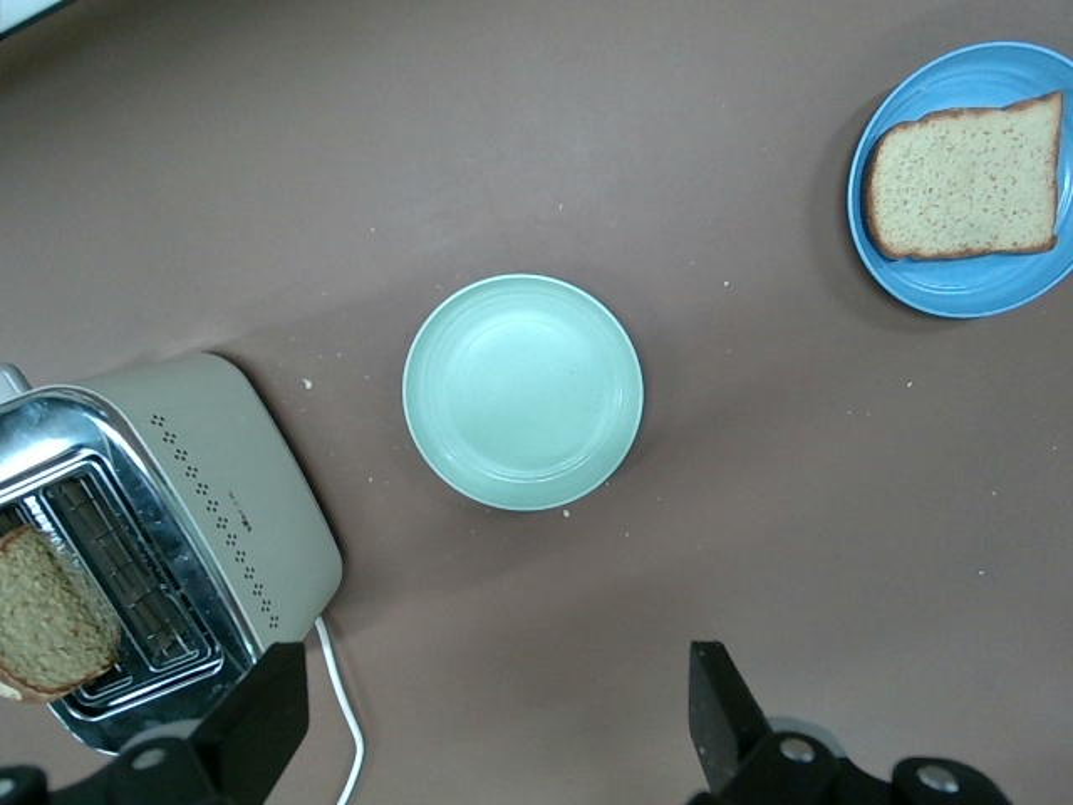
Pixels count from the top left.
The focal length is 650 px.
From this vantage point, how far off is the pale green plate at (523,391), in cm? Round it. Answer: 55 cm
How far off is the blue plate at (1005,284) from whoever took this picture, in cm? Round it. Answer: 51 cm
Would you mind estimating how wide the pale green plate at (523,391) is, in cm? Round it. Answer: 20 cm
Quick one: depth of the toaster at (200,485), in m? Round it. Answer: 0.43 m
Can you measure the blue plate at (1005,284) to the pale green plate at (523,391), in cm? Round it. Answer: 39 cm
